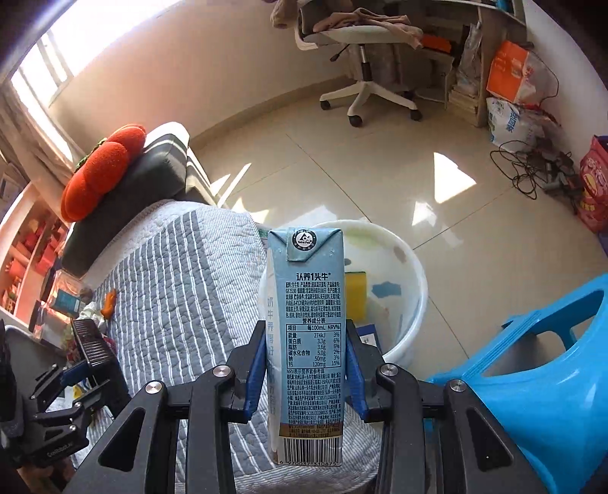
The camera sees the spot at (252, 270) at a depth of 355 millimetres.
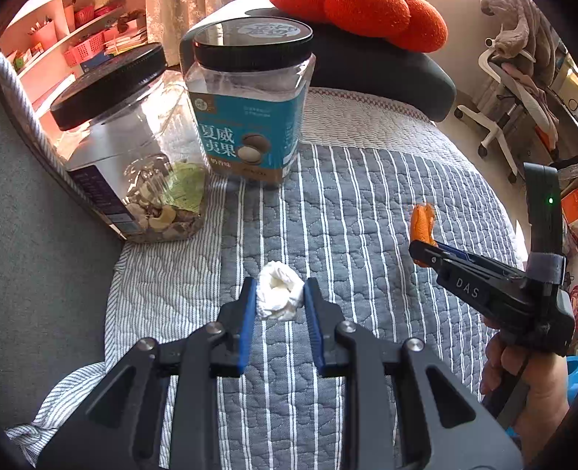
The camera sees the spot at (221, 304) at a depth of 189 millimetres.
